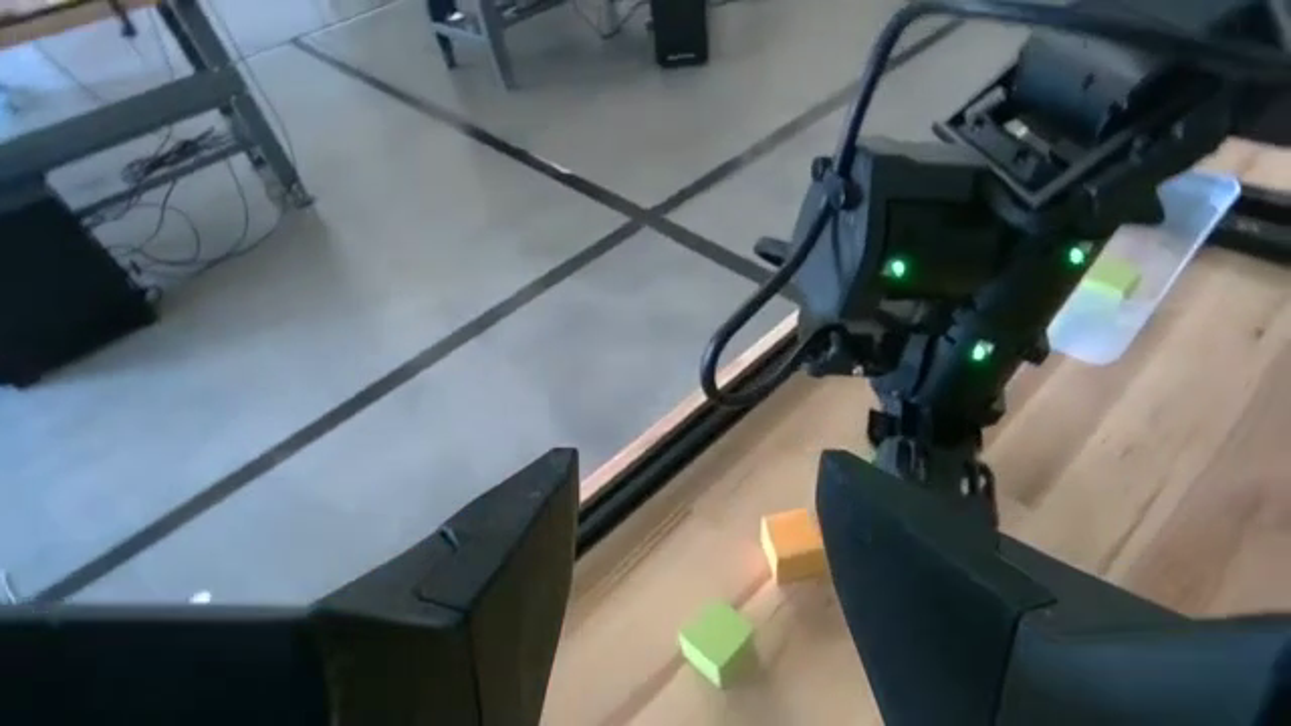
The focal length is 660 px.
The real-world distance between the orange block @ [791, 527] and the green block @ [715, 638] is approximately 3 inches.
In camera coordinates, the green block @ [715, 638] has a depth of 14 inches.
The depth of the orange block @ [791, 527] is 15 inches.
